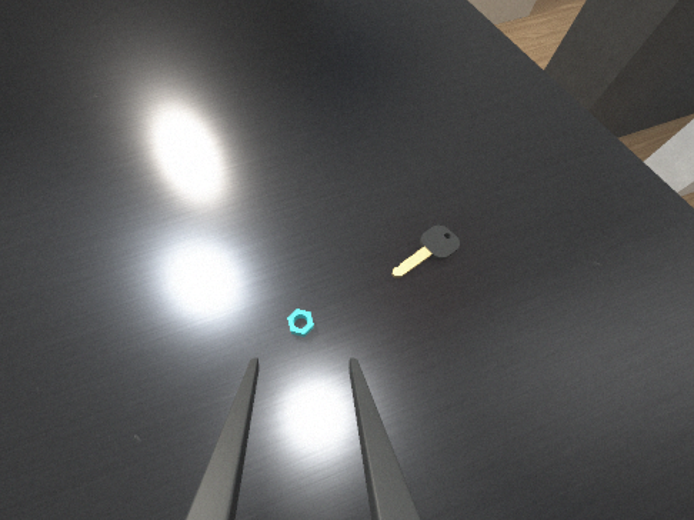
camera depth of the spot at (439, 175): 24.3 cm
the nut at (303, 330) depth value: 17.3 cm
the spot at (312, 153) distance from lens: 24.6 cm
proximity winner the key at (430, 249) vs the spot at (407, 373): The spot at (407, 373)
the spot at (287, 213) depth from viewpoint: 21.8 cm
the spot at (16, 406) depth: 14.7 cm
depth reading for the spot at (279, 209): 21.9 cm
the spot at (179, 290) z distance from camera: 18.5 cm
